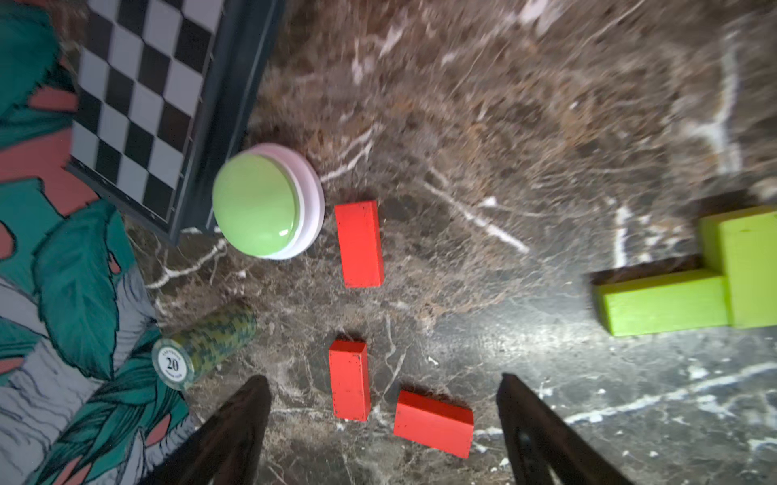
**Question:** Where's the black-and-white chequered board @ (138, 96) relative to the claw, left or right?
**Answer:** left

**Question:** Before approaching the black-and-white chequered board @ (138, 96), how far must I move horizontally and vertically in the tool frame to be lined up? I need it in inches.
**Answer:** left 7.1 in; up 3.3 in

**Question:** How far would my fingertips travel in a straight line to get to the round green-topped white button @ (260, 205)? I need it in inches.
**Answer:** approx. 5.9 in

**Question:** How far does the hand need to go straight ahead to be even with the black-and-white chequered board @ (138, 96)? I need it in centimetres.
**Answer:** approx. 16.2 cm

